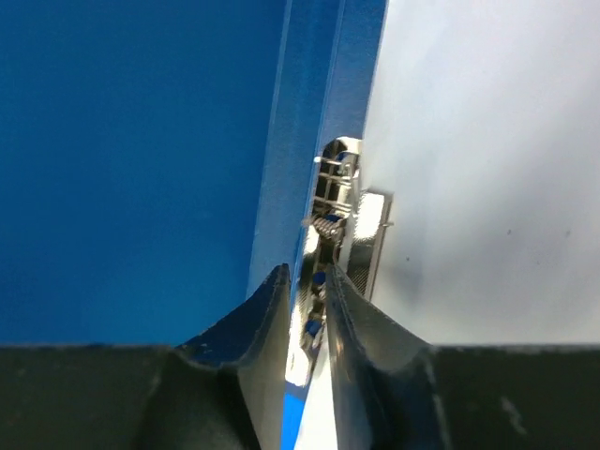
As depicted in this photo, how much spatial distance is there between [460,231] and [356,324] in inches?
2.53

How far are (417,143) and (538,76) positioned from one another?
0.039 metres

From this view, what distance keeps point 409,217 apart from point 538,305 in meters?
0.049

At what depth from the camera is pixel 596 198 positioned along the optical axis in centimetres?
11.2

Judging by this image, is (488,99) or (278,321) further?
(488,99)

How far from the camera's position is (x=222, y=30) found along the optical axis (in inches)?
6.13

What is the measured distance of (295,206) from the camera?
0.521 feet

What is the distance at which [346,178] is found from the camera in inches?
5.76

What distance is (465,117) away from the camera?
12.5cm

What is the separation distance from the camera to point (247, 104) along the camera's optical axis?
16.1 centimetres

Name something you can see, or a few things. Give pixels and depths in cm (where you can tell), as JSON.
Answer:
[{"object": "metal clip", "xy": [341, 201], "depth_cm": 14.9}, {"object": "white paper", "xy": [553, 141], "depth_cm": 11.4}, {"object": "blue cover", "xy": [85, 141]}]

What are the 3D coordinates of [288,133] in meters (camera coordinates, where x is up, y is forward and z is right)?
(0.035, 0.156, -0.004)

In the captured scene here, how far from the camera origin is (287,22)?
147 millimetres

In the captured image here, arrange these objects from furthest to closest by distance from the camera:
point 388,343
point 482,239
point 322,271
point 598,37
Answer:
point 322,271 > point 482,239 > point 598,37 > point 388,343

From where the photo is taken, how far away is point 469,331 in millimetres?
138

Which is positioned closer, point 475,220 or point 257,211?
point 475,220

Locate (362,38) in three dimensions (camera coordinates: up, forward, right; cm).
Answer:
(6.4, 13.7, 2.1)

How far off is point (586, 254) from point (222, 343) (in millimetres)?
107
